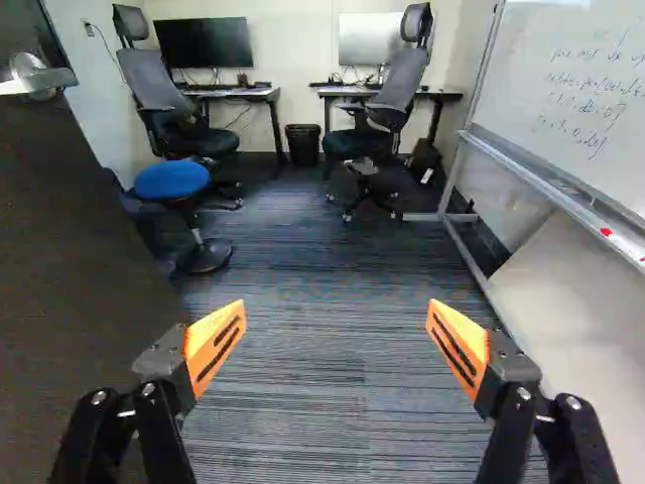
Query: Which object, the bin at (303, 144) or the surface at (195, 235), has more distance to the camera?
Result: the bin at (303, 144)
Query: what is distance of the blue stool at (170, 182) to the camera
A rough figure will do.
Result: ~109 cm
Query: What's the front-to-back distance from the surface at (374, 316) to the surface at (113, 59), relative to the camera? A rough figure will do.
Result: ~64 cm
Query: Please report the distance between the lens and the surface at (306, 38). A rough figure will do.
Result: ~218 cm
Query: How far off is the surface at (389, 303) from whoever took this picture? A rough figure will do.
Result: ~124 cm
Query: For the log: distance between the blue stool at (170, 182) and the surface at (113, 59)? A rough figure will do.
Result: ~171 cm
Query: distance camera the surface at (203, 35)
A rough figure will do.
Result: ~203 cm
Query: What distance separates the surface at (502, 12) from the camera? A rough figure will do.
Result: ~105 cm
